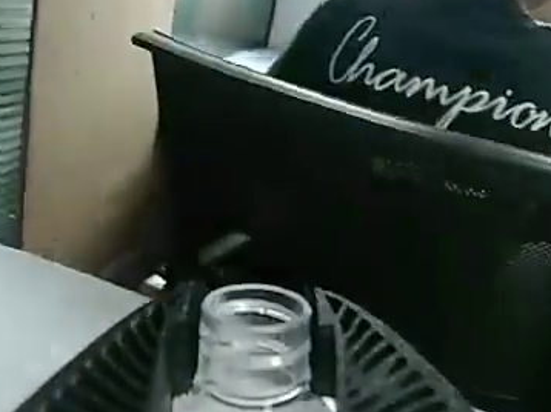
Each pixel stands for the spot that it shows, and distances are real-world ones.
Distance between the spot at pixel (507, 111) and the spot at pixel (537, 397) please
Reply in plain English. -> As the crow flies, the spot at pixel (507, 111) to the spot at pixel (537, 397) is 32.1 cm.
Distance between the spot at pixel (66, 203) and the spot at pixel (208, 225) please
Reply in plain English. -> As the crow flies, the spot at pixel (66, 203) to the spot at pixel (208, 225) is 69.0 cm.
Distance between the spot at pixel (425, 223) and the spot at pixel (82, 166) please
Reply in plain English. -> As the crow flies, the spot at pixel (425, 223) to the spot at pixel (82, 166) is 88.8 cm.
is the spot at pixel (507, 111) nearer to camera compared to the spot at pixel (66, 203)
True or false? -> true
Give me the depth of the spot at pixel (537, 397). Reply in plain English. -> The depth of the spot at pixel (537, 397) is 62.5 cm.
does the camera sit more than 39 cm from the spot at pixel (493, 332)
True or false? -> true
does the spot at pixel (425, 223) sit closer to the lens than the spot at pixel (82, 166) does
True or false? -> true
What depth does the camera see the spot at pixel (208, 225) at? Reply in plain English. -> From where the picture was taken, the spot at pixel (208, 225) is about 69.8 cm away.
